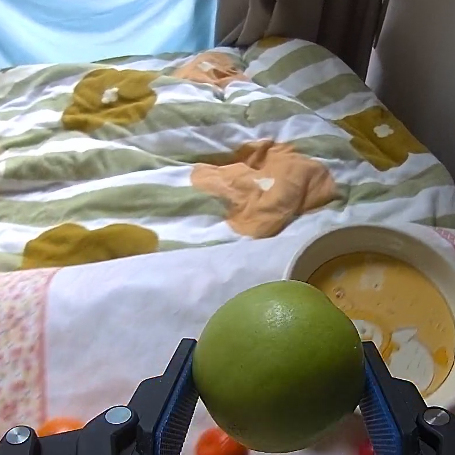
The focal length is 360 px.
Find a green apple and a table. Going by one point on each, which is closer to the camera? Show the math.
Green apple: at (279, 367), depth ≈ 8.3 cm
Table: at (118, 309), depth ≈ 29.1 cm
Comparison: 8.3 < 29.1
Closer: green apple
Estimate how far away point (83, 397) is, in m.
0.237
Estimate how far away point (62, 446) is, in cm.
6.4
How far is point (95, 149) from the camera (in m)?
0.656
